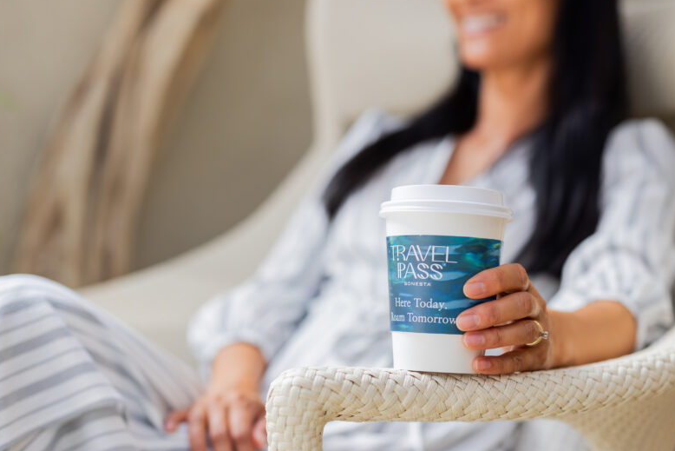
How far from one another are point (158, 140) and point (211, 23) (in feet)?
1.01

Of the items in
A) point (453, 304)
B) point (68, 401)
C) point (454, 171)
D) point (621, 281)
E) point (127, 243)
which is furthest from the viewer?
point (127, 243)

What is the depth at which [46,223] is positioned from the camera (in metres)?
1.83

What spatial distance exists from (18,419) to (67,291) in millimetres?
139

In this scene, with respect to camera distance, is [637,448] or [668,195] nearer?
[637,448]

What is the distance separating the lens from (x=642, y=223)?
0.82m

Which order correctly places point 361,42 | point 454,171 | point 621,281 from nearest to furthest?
1. point 621,281
2. point 454,171
3. point 361,42

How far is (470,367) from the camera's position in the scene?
1.64 ft

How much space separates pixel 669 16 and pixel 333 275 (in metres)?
0.58

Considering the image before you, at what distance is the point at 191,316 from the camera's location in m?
1.14

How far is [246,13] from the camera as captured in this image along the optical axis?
2.18 m

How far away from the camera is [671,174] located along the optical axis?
0.91 m

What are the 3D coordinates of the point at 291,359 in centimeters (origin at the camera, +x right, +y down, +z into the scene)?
(-6, 17, 95)

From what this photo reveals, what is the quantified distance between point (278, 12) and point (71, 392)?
5.72 ft

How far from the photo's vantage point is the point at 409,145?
3.75 ft

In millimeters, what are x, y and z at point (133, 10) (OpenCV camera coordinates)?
(-479, -502, 1799)

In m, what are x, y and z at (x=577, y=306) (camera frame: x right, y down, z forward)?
(0.24, 0.08, 0.74)

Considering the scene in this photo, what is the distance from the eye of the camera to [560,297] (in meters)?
0.78

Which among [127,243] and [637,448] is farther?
[127,243]

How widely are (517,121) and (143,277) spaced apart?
645mm

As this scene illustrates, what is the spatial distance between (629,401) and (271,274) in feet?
2.00

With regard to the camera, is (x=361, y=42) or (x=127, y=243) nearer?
(x=361, y=42)

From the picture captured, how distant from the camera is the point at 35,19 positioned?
1.99 metres
